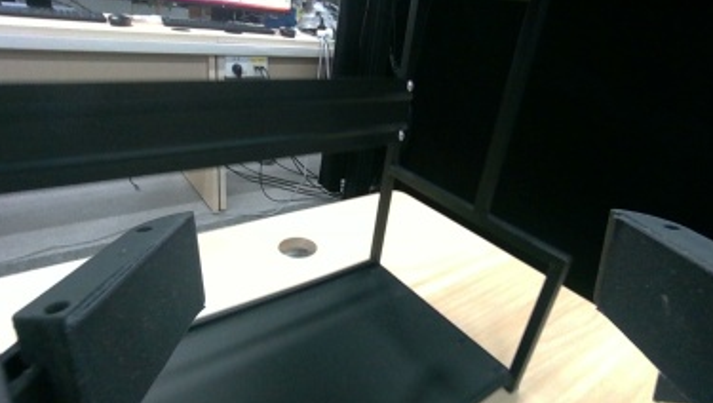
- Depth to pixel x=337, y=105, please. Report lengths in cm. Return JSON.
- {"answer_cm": 21}
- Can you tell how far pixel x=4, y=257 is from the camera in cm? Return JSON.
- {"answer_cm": 135}
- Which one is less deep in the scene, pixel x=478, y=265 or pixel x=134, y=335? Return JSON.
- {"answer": "pixel x=134, y=335"}
